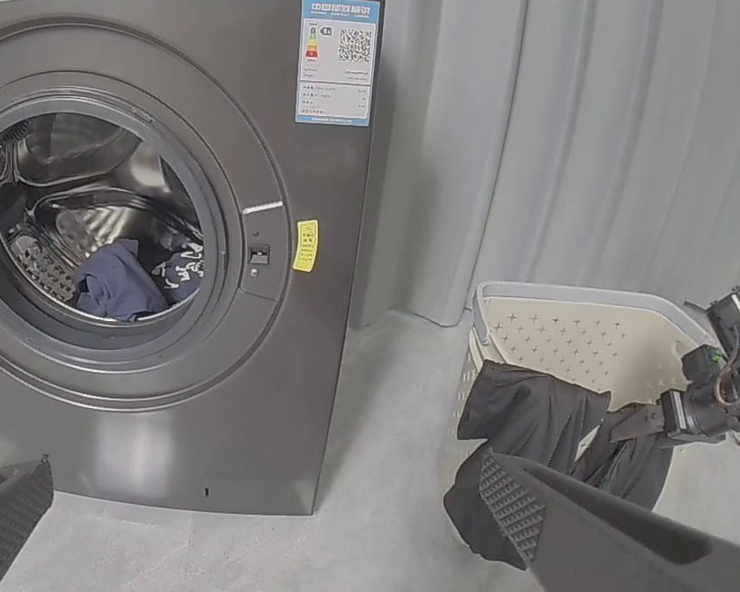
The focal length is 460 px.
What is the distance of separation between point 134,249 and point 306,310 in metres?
0.304

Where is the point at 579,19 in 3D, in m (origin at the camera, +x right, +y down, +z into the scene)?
(0.502, -0.594, 0.904)

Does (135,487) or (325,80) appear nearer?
(325,80)

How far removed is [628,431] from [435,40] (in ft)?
2.777

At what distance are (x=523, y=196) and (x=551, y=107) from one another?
0.226m

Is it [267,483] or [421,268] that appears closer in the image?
[267,483]

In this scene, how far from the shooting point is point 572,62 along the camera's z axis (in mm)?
956

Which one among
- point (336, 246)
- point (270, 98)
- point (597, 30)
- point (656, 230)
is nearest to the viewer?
point (270, 98)

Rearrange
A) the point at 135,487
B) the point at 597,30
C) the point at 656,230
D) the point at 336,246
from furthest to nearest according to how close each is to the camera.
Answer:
the point at 656,230
the point at 597,30
the point at 135,487
the point at 336,246

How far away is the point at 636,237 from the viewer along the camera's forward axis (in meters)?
1.279

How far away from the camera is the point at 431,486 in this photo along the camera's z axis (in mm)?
818

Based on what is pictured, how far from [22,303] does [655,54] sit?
149.3cm

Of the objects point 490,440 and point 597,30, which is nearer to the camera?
point 490,440

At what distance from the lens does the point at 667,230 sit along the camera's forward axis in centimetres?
136.0

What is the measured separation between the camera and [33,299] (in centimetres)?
49.8

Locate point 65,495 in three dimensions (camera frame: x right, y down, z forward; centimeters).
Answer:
(-47.8, 35.0, 62.2)

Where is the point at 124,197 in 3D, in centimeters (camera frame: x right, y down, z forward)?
(-41.1, -16.3, 68.4)

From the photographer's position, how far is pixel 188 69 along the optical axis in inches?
13.73

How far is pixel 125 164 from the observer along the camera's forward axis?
64.4 centimetres

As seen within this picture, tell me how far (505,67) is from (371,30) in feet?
2.271

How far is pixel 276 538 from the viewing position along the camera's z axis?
675mm

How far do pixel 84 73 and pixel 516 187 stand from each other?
102.1cm

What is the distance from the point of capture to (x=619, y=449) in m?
0.554
